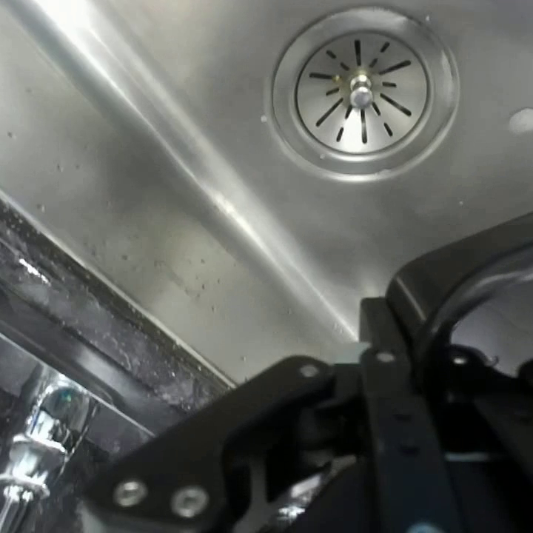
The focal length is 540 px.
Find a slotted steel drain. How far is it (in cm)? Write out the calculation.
Position in the image: (366, 86)
Edges: (286, 140), (441, 45)
Span in the image = √((441 − 286)² + (140 − 45)²) = 182 px
Actual span ≈ 10.8 cm
Depth = focal length × actual span ÷ span in the image = 540 × 10.8 ÷ 182 = 32.0 cm
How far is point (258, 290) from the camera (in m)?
0.411
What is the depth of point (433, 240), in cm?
40.0
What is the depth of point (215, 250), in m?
0.386
